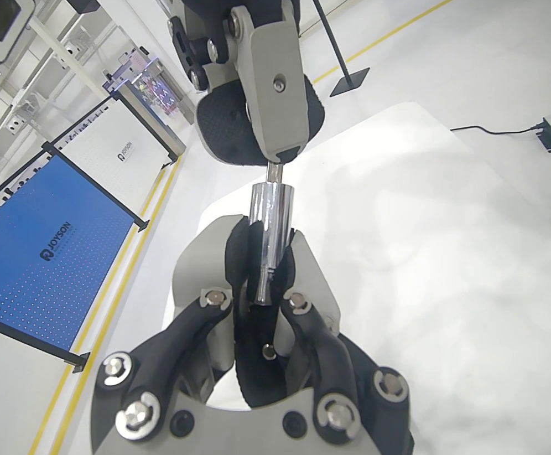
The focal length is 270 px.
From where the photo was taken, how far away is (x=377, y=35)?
9.054 ft

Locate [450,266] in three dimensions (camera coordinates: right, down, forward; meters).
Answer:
(0.213, 0.048, 0.340)

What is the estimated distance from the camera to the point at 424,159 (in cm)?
47.4

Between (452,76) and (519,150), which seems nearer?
(519,150)

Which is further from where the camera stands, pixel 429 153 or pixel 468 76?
pixel 468 76

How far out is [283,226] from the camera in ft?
0.363

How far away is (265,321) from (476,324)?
0.945ft

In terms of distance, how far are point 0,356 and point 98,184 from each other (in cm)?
168.5

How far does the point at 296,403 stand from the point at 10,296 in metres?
2.323

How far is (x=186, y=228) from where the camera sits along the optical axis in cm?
224.7

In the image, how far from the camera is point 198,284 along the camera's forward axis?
88 millimetres

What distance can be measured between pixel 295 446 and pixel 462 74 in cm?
216.4

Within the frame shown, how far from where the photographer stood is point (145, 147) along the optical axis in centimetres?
341.3

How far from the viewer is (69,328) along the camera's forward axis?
1.780 metres

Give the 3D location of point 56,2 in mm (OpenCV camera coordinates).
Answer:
(-3621, -3808, 3801)

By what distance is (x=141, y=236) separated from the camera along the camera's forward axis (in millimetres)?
2696

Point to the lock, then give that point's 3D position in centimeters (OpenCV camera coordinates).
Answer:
(270, 216), at (-0.2, -0.4, 10.9)

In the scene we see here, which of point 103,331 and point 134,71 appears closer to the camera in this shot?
point 103,331
